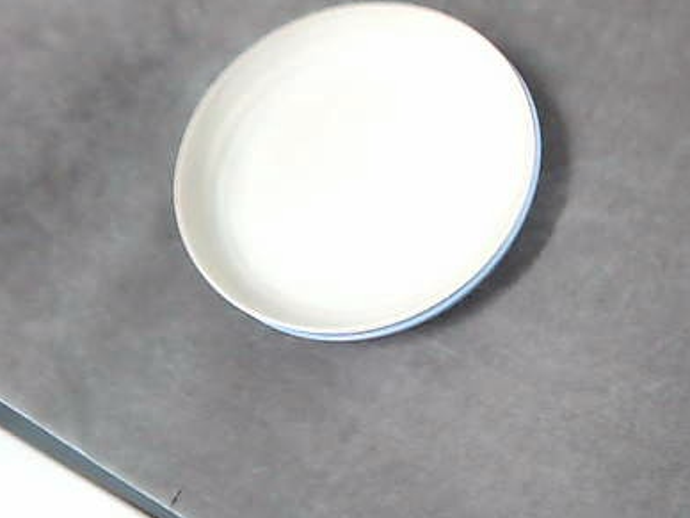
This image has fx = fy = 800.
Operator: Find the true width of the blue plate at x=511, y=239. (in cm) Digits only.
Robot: 20.0
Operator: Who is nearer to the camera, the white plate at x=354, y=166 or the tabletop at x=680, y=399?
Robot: tabletop
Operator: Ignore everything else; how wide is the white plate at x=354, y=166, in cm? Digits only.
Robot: 20.0
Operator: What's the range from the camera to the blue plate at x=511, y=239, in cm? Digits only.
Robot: 40.1
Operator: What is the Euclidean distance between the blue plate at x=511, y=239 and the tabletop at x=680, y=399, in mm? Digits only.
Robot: 113
